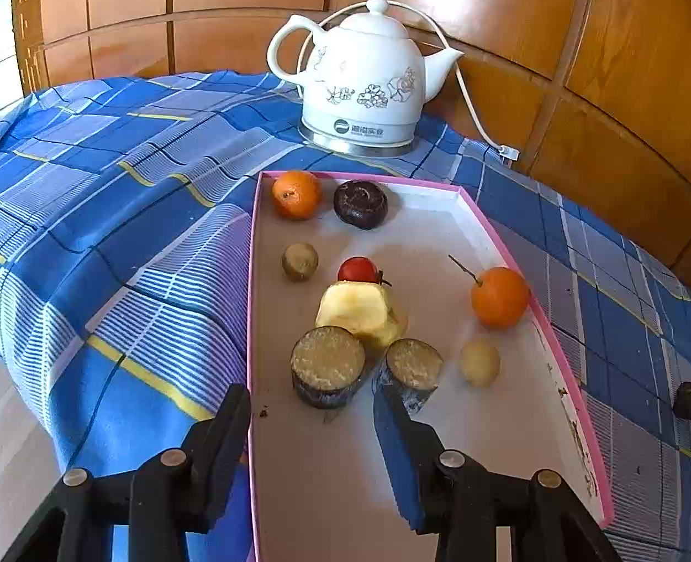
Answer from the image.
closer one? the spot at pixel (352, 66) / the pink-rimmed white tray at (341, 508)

In the depth comparison of the spot at pixel (352, 66) and the pink-rimmed white tray at (341, 508), the closer one is the pink-rimmed white tray at (341, 508).

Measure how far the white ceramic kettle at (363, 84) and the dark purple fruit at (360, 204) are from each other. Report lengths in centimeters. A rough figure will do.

Measured in 3D, the distance from the white ceramic kettle at (363, 84) to the dark purple fruit at (360, 204) is 16 centimeters.

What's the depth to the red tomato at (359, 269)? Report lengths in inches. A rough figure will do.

From the lens, the red tomato at (359, 269) is about 8 inches away.

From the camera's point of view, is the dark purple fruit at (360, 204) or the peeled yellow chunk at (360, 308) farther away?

Of the peeled yellow chunk at (360, 308) and the dark purple fruit at (360, 204), the more remote from the camera is the dark purple fruit.

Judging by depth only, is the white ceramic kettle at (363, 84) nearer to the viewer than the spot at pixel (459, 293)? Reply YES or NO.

NO

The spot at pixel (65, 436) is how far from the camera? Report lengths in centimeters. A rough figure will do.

In this image, the depth of the spot at pixel (65, 436) is roughly 13 centimeters.

